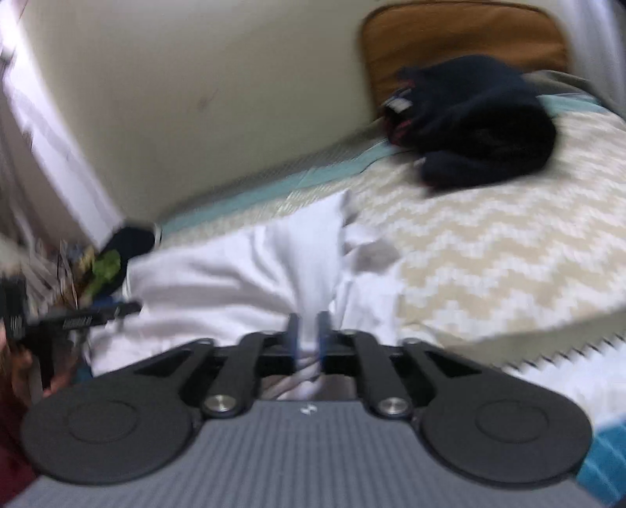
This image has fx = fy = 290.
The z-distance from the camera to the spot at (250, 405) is 5.9 cm.
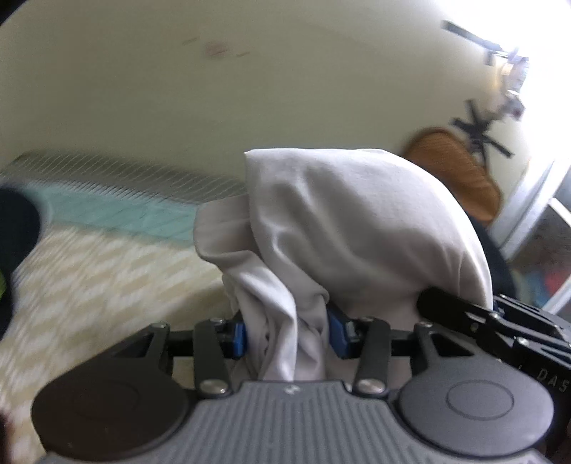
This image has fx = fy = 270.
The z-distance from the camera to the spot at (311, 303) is 12.4 cm.
